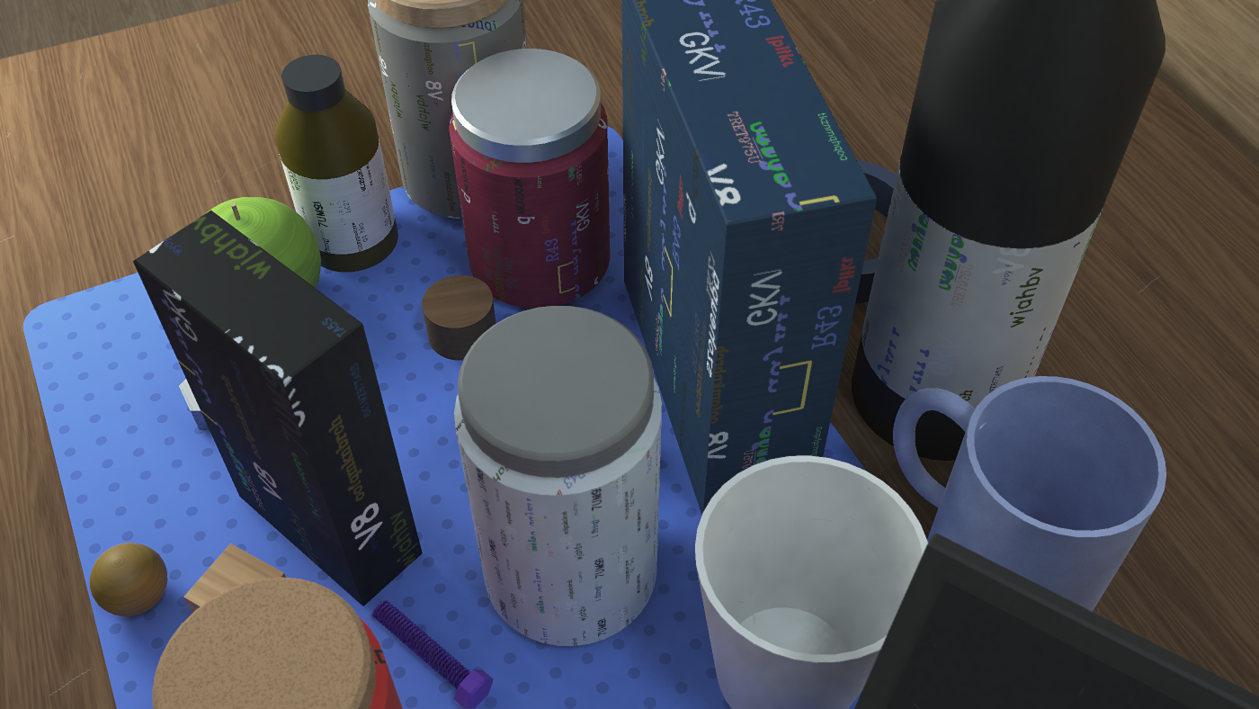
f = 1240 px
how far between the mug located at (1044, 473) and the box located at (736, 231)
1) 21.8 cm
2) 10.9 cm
1

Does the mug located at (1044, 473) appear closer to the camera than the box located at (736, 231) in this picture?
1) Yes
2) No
2

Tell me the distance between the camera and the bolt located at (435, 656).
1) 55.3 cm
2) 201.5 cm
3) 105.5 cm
1

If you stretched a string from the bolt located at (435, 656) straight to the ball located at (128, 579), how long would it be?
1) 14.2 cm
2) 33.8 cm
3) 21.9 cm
1

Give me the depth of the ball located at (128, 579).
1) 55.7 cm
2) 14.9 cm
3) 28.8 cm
1

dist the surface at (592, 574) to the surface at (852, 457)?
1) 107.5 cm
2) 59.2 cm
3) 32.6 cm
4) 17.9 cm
4

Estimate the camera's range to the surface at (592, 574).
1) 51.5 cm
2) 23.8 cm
1

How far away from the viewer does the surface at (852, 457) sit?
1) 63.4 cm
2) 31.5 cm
1

